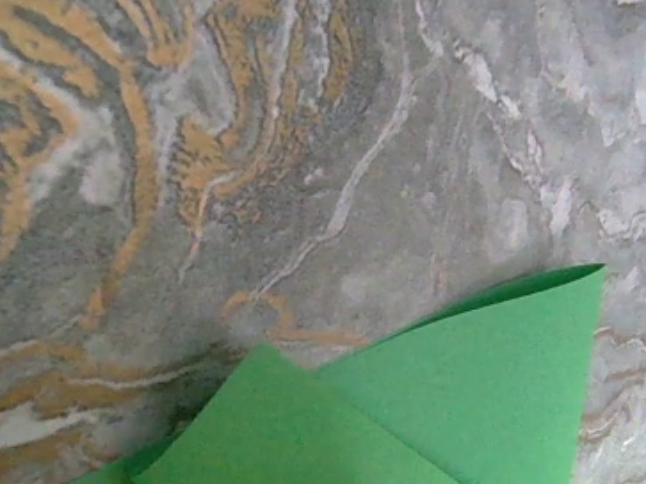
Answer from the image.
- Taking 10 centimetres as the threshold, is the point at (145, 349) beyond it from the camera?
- No.
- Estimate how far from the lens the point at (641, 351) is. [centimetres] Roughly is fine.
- Approx. 15 centimetres.
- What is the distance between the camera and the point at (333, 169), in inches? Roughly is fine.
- Approx. 3 inches.
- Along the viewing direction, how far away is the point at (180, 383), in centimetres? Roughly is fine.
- Approx. 7 centimetres.
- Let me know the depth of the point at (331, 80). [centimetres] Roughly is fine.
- Approx. 7 centimetres.
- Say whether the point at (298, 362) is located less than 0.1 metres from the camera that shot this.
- Yes.
